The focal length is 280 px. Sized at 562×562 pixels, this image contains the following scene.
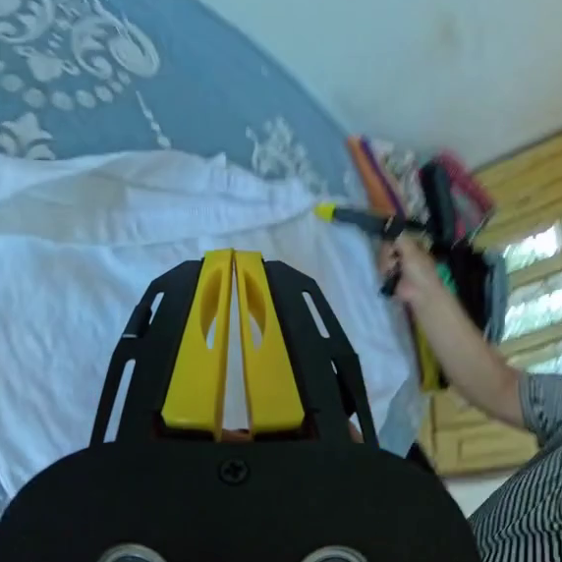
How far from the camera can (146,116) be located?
236 mm

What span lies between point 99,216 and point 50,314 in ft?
0.282

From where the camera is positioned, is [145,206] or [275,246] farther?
[275,246]

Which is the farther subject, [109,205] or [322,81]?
[322,81]

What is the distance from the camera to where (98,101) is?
0.191 m

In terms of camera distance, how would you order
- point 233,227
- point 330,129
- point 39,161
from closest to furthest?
point 39,161 < point 233,227 < point 330,129

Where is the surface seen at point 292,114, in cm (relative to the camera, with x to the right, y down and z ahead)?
(3.5, -35.4, 52.8)

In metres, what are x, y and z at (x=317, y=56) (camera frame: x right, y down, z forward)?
(0.135, -0.642, 0.639)

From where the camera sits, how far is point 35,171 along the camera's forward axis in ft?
0.462

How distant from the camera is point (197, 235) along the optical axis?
0.249m

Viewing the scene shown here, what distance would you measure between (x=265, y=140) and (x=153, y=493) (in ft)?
1.508

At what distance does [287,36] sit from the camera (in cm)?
55.9

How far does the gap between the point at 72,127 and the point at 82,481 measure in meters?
0.259

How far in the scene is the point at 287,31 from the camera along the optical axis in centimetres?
54.3

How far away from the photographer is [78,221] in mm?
165

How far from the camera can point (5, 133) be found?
0.389ft

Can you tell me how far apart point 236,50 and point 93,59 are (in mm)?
337

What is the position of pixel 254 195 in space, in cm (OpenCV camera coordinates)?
(-3.1, -10.9, 33.8)

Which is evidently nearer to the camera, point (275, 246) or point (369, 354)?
point (275, 246)

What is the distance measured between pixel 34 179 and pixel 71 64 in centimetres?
14.7

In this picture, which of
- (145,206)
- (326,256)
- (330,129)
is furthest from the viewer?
(330,129)

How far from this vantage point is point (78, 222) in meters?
0.165

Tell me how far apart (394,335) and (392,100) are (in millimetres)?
821
